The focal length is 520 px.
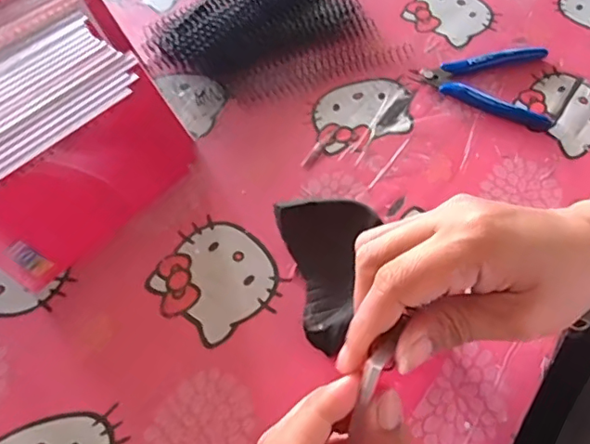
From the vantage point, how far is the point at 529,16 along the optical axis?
0.452m

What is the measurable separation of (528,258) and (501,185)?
20.4 cm

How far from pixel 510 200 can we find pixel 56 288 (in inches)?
12.94

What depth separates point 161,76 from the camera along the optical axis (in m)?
0.485

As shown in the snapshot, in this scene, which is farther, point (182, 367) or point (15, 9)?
point (15, 9)

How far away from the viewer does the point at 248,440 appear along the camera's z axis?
34.0 cm

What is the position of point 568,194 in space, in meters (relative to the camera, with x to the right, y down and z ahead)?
(0.206, -0.020, 0.366)

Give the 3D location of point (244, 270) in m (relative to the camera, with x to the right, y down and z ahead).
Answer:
(-0.032, 0.032, 0.388)

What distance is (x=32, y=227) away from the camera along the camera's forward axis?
38.5 cm

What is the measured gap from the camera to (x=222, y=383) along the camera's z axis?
1.174ft

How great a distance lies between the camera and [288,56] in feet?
1.538

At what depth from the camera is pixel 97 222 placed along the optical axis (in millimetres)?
406

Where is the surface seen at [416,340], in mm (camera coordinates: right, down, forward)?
(49, 46, 208)

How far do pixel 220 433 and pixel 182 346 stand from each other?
0.060 metres

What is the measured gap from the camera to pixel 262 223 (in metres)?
0.403

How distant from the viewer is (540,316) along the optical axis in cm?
20.2

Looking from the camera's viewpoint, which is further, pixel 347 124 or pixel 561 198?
pixel 347 124

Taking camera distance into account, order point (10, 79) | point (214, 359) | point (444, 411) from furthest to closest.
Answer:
point (10, 79) → point (214, 359) → point (444, 411)

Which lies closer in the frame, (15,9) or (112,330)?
(112,330)

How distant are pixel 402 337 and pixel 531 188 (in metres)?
0.229

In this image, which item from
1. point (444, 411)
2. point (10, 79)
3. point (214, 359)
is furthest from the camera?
point (10, 79)

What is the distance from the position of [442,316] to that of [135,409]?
225 mm

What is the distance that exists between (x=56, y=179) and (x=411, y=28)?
0.315m
